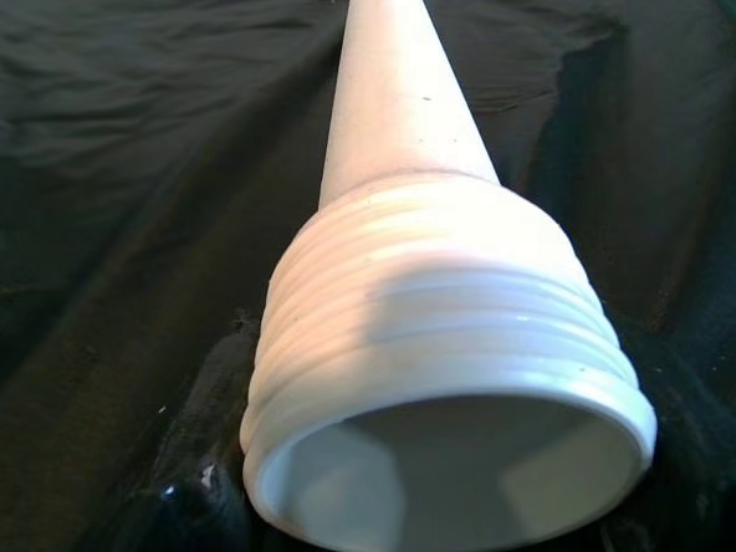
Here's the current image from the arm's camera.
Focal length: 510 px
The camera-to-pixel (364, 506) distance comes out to 7 centimetres.
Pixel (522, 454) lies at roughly 7 centimetres from the camera.
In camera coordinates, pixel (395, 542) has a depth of 7 centimetres.
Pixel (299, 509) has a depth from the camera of 6 centimetres.
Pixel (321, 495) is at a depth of 7 centimetres.
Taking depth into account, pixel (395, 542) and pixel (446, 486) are 1 centimetre apart.
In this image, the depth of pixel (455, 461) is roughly 7 centimetres.
